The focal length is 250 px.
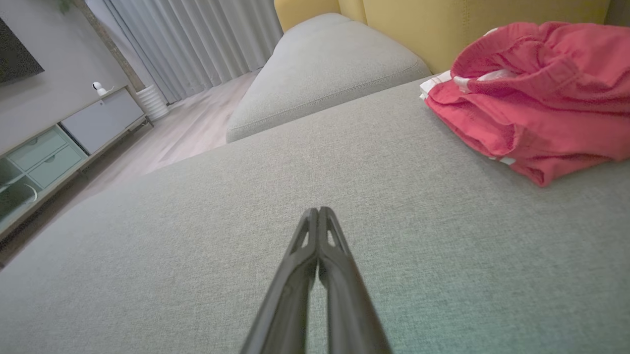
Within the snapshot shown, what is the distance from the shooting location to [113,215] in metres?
0.366

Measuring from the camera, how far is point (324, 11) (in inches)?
97.16

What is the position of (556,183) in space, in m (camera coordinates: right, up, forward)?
(0.164, -0.004, 0.163)

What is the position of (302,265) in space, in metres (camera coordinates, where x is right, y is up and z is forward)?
(-0.004, -0.027, 0.073)

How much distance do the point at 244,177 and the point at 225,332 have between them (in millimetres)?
178

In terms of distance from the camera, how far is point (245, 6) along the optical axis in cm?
319.6

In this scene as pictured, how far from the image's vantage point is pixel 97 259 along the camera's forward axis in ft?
0.914

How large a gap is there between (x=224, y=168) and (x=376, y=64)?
47.3cm

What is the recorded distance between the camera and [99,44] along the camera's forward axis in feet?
9.251

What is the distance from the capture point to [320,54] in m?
0.844

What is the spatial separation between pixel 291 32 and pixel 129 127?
1875 millimetres

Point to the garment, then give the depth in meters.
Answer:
(537, 109), 0.169 meters

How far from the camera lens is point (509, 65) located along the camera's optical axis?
21.0cm

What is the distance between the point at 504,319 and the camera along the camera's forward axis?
0.119 m

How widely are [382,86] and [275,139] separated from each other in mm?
346

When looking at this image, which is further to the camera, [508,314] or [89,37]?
[89,37]

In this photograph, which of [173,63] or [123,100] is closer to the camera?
[123,100]

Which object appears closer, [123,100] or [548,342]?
[548,342]
